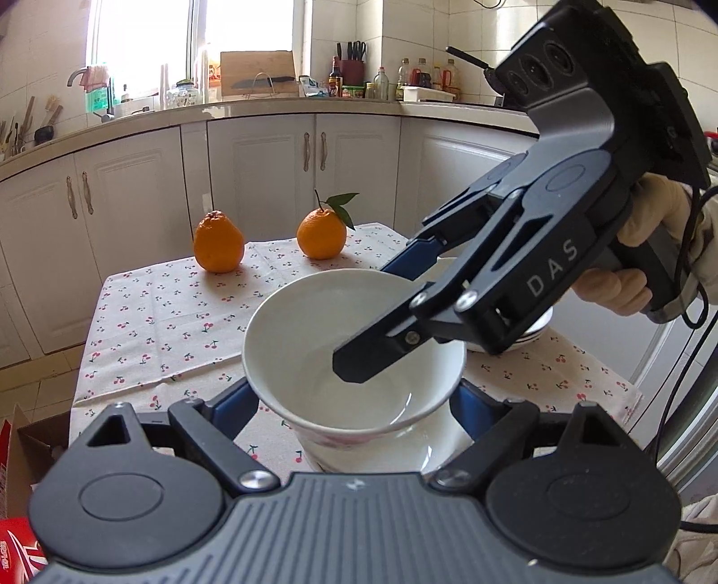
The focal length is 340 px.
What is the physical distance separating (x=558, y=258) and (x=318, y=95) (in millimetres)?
1624

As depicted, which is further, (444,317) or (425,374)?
(425,374)

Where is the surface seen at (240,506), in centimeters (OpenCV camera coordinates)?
(-2.0, 3.6, 4.9)

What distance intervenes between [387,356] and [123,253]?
45.73 inches

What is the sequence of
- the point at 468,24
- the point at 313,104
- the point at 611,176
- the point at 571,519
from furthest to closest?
1. the point at 468,24
2. the point at 313,104
3. the point at 611,176
4. the point at 571,519

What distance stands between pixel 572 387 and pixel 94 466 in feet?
1.29

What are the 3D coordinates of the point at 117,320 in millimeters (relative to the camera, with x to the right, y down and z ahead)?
(-324, 24, 373)

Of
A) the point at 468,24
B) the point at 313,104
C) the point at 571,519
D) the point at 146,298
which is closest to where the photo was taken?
the point at 571,519

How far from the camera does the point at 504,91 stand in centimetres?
92.6

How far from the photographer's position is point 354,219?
136.0cm

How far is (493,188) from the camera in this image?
159 millimetres

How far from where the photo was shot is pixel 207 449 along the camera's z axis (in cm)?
6.8

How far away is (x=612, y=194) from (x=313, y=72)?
68.04 inches

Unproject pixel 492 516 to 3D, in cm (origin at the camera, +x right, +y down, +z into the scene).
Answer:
(2.4, 3.8, 4.7)

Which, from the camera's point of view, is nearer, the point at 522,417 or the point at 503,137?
the point at 522,417

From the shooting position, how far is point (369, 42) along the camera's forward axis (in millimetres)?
1292

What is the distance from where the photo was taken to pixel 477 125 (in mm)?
911

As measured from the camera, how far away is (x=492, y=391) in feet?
1.01

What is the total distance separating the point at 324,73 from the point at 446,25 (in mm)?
743

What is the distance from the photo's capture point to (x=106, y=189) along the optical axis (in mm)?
806

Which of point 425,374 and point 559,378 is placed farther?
point 559,378

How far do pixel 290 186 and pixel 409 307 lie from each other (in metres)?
1.15

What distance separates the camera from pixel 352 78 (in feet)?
4.55
